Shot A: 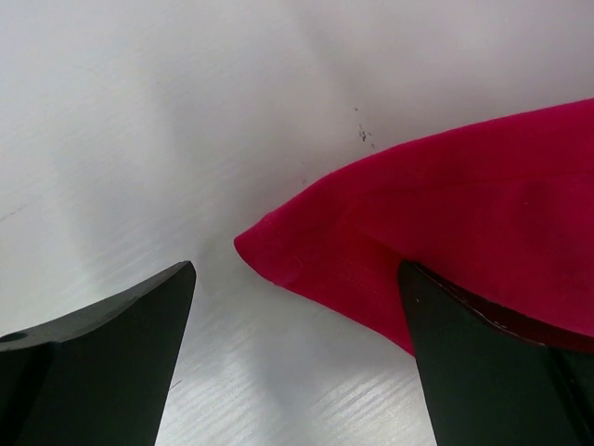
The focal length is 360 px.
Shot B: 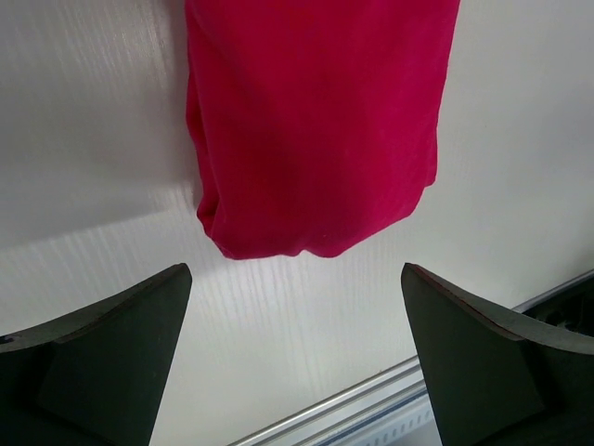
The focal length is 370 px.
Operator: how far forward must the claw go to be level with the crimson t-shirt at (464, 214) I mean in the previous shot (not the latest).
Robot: approx. 15 mm
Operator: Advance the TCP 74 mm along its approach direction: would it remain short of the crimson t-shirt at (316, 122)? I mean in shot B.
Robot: no
